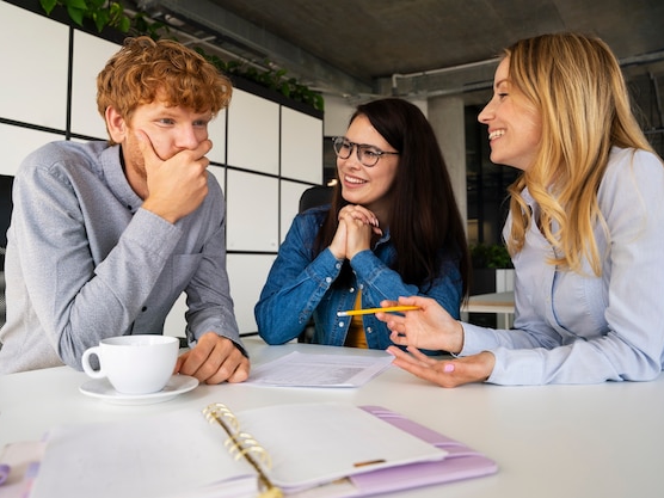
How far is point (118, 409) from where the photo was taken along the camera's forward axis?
2.31 feet

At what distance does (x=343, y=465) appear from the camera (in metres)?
0.43

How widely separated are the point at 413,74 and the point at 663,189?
599 centimetres

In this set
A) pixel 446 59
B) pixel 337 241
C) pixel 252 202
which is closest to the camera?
pixel 337 241

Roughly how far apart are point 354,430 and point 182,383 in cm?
36

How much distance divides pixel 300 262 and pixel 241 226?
8.43 feet

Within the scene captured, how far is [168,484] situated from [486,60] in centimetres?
644

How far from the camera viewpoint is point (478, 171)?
7731mm

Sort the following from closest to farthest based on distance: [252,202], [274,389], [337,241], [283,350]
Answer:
1. [274,389]
2. [283,350]
3. [337,241]
4. [252,202]

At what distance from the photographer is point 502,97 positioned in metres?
1.25

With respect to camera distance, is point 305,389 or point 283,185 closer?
point 305,389

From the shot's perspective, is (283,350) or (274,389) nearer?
(274,389)

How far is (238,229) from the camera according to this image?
4129mm

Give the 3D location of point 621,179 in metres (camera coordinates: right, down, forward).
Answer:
(0.55, -0.13, 1.00)

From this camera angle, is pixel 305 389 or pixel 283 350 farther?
pixel 283 350

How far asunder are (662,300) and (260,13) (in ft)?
15.9

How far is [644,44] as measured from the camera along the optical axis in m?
5.56

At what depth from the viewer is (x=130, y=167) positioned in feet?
3.94

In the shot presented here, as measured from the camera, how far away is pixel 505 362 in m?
0.85

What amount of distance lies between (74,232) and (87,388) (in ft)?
1.23

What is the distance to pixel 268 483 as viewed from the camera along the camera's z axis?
402 millimetres

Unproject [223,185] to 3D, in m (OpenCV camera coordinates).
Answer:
(-0.81, -0.47, 4.00)

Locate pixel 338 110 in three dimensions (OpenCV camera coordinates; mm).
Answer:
(82, -1717, 6593)
